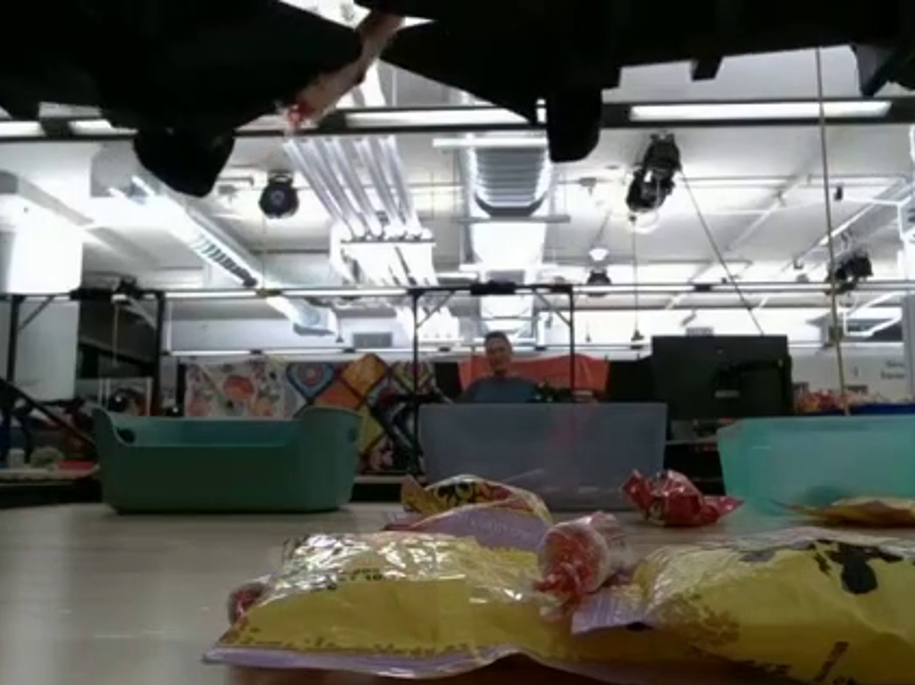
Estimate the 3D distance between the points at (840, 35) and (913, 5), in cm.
2.6
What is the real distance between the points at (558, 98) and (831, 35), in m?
0.138
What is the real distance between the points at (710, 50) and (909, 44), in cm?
7.1
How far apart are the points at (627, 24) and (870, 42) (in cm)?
10.0
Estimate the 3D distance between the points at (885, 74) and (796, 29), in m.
0.039
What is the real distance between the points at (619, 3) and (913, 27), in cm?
10.8
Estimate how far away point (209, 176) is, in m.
0.343
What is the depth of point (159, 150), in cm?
33.5
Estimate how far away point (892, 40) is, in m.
0.267
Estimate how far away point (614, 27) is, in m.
0.277
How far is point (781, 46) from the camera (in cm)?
29.0
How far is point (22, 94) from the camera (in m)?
0.281
